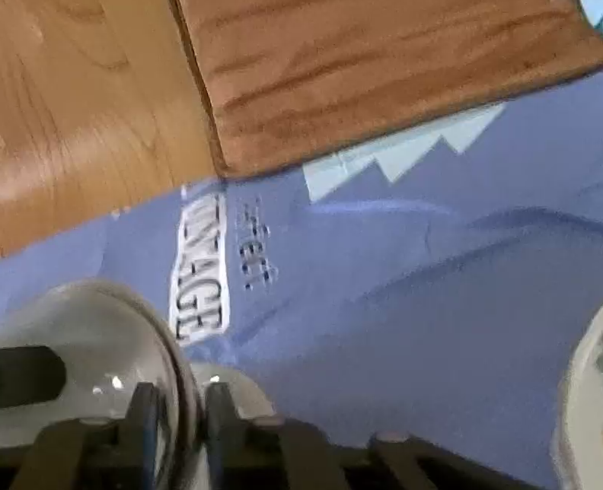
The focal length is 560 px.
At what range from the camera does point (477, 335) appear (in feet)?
0.742

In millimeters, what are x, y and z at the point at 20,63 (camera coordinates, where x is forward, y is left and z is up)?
(451, 247, 169)

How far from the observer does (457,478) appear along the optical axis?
3.07 inches

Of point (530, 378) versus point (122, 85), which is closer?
point (530, 378)

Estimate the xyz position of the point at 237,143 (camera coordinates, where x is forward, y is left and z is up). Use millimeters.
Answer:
(479, 54, 87)

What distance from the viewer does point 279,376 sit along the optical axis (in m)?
0.241

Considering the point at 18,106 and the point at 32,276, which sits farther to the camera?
the point at 18,106

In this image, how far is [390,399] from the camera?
0.706 ft

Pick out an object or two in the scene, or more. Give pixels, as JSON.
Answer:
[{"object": "glass bowl", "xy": [107, 352]}]

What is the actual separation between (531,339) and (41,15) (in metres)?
0.452

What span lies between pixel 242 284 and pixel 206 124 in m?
0.231

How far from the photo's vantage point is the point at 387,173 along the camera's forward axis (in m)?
0.367

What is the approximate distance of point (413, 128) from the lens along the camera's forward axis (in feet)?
1.332

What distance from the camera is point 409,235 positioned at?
0.295 m

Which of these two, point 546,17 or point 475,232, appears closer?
point 475,232

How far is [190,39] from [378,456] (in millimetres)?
444

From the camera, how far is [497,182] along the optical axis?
12.32 inches

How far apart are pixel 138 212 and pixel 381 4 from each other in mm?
275
